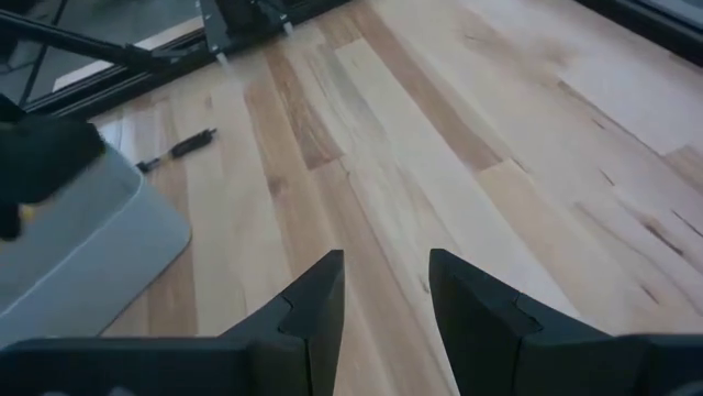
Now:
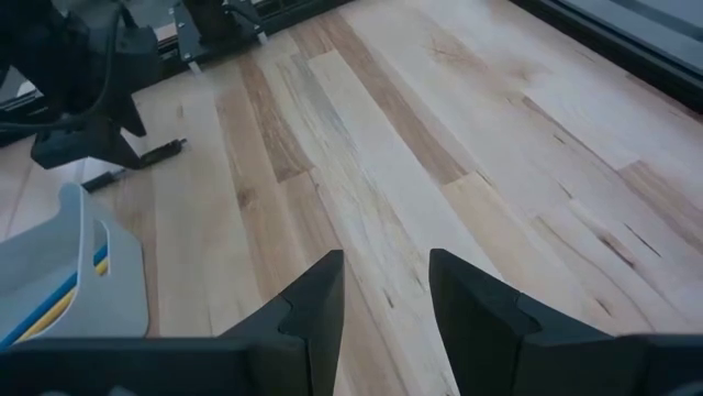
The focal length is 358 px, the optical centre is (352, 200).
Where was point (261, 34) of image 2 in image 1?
[287, 24]
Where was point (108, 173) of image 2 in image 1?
[141, 162]
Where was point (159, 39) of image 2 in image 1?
[186, 32]
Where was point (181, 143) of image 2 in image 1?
[211, 133]
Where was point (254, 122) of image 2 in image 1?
[282, 111]
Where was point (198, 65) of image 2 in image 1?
[225, 56]
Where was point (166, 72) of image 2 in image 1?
[194, 63]
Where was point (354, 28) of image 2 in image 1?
[380, 15]
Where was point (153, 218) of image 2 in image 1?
[186, 206]
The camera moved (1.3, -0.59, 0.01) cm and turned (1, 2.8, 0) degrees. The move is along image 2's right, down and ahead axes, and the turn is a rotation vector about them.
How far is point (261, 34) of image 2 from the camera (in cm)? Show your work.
Match in image 1: (287, 24)
Lens distortion: small
With the camera's turn undone = (287, 24) rotated by (-1, -2.8, 0) degrees = (269, 30)
Disparity in x = 269 − 261 = 8 px, too small to triangulate
Depth ≈ 51.3 cm
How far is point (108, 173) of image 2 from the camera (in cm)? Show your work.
Match in image 1: (141, 162)
Lens distortion: small
With the camera's turn undone = (141, 162) rotated by (-1, -2.8, 0) degrees = (117, 167)
Disparity in x = 117 − 108 = 9 px, too small to triangulate
Depth ≈ 40.9 cm
